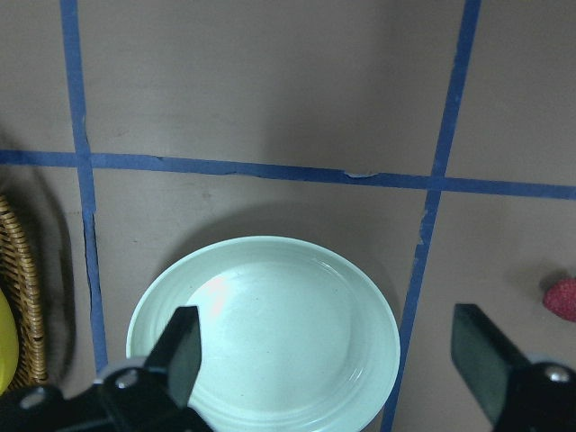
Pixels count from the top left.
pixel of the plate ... x=269, y=334
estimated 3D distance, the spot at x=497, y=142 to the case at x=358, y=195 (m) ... Case not found
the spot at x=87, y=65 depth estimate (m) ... 0.257
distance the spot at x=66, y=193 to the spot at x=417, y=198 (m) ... 0.240
